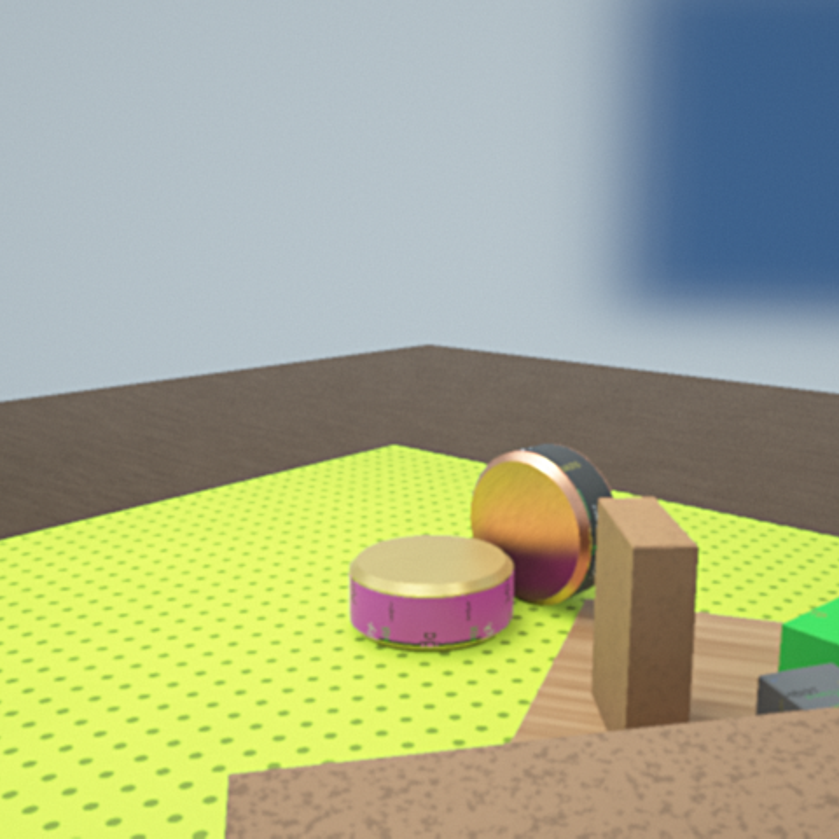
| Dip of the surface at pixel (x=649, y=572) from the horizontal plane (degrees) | 90 |
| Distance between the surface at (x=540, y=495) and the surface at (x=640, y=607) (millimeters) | 159 |
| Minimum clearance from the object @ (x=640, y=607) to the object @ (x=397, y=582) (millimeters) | 68 |
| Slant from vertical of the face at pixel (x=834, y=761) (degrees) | 90 |
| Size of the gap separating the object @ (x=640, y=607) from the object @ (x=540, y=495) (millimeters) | 76 |
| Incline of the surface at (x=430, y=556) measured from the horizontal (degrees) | 0 |
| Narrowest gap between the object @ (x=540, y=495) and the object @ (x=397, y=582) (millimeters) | 5 |
